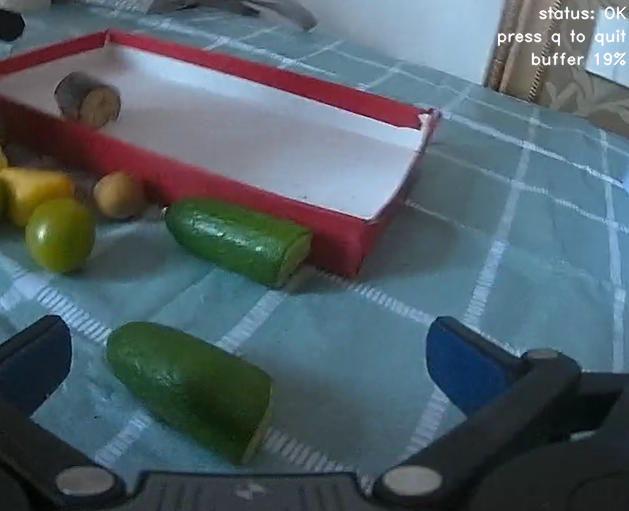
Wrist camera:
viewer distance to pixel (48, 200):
26.3 cm
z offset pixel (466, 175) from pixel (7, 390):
33.8 cm
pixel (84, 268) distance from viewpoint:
25.3 cm
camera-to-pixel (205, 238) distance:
26.7 cm
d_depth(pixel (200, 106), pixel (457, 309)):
14.6 cm
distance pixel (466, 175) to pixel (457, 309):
17.8 cm
